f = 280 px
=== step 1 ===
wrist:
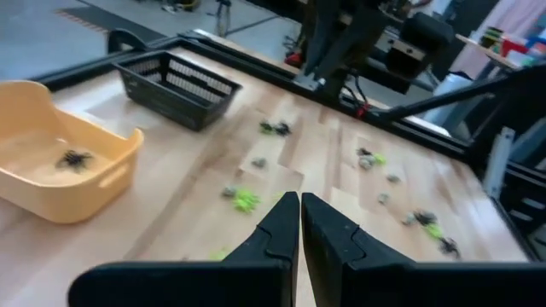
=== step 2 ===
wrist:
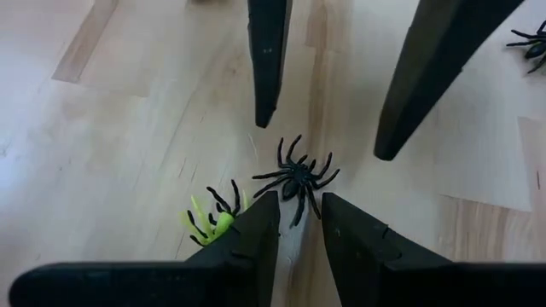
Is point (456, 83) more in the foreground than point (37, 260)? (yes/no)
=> no
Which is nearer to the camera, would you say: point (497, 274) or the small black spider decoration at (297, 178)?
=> point (497, 274)
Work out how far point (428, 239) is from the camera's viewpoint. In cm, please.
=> 11.1
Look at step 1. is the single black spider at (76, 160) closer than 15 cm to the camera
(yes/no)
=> no
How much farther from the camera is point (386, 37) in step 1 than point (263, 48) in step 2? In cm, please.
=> 17.8
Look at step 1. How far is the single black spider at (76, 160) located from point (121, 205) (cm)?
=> 7.5
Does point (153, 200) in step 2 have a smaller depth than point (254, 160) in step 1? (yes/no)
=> yes
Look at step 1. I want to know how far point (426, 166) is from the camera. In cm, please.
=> 55.1
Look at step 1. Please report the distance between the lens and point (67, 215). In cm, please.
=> 22.8
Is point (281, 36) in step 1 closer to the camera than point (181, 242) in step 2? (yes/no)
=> no
